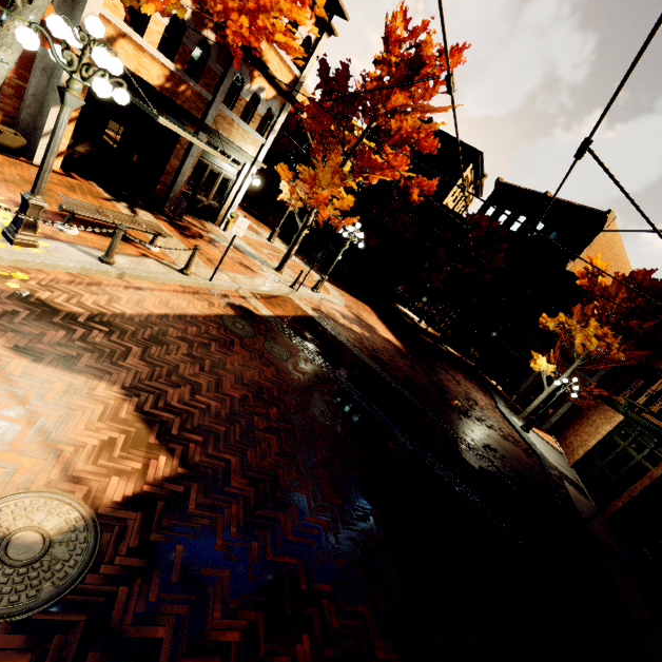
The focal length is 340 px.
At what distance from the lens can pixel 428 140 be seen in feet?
43.2

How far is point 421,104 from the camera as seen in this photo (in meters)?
11.6

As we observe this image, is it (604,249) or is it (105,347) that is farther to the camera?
(604,249)

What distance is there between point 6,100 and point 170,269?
5766mm

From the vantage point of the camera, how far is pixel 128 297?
21.8 ft

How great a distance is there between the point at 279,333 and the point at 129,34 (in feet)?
28.9

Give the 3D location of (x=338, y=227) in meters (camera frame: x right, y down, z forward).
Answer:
(0.30, -4.14, 13.44)

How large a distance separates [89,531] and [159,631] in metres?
1.07

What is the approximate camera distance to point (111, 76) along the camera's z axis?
9.39 meters

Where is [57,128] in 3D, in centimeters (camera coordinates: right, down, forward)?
(-423, -313, 523)

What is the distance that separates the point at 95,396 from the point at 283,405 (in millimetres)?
3197

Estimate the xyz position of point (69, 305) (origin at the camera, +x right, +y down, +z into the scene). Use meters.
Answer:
(-4.24, -0.42, 5.48)

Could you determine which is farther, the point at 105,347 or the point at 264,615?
the point at 105,347

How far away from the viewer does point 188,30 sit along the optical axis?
32.5ft

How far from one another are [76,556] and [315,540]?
2.68 m

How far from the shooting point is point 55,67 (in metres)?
8.53

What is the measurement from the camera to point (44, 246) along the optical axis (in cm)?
616

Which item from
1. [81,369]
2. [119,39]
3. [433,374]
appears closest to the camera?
[81,369]

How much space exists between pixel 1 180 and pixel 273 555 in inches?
367

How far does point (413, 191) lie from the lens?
2751 centimetres

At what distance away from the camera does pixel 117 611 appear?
2.77 metres

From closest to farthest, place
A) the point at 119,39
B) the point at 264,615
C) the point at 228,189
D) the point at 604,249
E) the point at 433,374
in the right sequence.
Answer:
1. the point at 264,615
2. the point at 119,39
3. the point at 228,189
4. the point at 433,374
5. the point at 604,249
